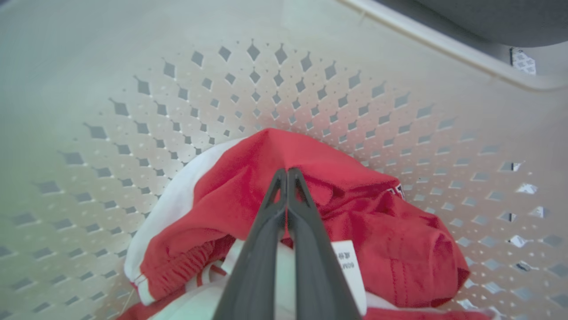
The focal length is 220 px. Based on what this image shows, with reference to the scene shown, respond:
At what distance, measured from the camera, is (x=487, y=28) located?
219mm

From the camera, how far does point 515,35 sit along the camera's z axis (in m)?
0.21
